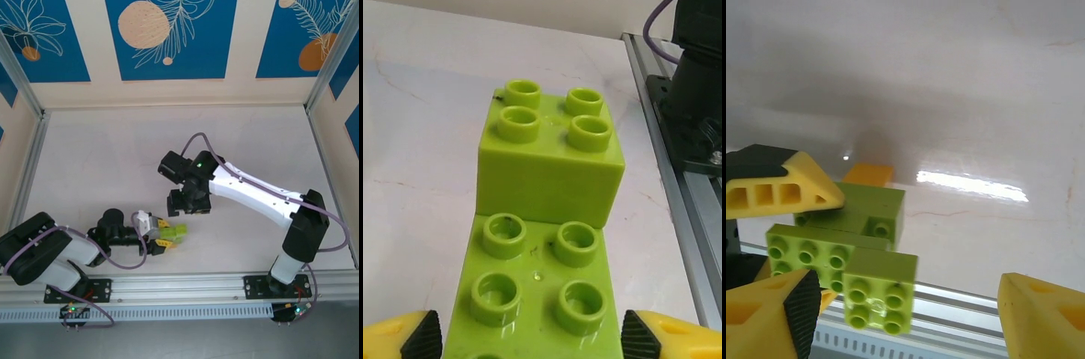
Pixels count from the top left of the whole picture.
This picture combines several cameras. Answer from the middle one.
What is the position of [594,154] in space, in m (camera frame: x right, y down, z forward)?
(0.011, -0.005, 0.081)

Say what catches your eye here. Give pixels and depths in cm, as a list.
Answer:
- square green brick (548, 168): 8.0 cm
- long green plate (535, 297): 7.0 cm

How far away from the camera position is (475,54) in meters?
0.46

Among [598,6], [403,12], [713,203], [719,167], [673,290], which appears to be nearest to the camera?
[673,290]

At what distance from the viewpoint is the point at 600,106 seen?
0.09m

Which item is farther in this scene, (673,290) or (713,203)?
(713,203)

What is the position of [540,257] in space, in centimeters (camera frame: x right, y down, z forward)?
(0.0, 1.7, 7.8)

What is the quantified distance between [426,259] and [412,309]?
33 millimetres

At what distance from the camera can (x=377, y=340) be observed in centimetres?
7.0

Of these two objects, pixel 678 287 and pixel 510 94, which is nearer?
pixel 510 94

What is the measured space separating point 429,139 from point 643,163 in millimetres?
183

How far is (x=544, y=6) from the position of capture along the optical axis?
62.6 cm

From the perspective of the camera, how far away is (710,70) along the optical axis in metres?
0.34

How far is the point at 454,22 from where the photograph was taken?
1.836 ft

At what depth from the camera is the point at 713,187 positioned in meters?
0.31

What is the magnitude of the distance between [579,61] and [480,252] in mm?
456

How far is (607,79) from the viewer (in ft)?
1.51

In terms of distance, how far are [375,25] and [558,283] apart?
21.45 inches
